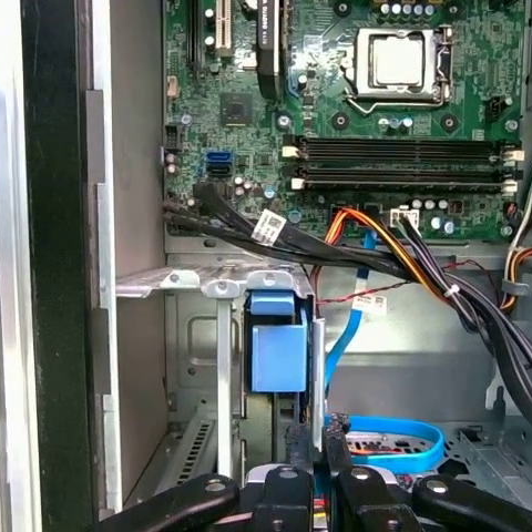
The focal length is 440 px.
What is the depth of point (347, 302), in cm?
32.2
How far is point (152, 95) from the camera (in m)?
0.279
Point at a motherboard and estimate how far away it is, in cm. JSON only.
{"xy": [356, 111], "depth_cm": 29.8}
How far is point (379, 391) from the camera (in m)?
0.335
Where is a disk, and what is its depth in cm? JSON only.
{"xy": [276, 345], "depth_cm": 17.0}
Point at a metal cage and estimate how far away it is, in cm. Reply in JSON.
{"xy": [213, 283], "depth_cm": 16.6}
